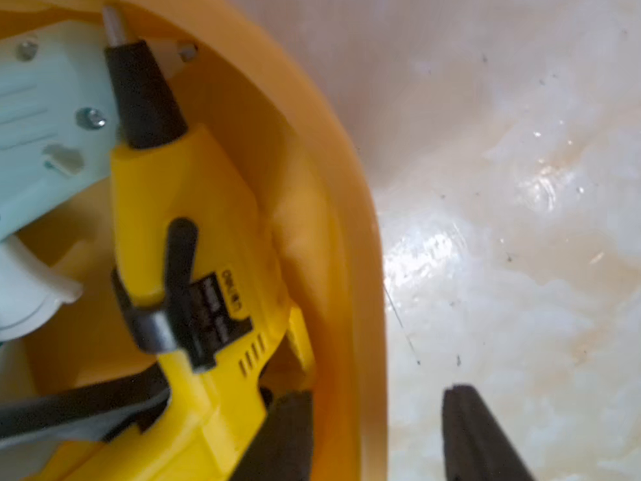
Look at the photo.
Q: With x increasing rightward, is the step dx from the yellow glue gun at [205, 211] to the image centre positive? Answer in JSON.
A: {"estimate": "yes"}
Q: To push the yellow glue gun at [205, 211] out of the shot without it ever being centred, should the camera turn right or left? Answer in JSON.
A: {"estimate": "right"}
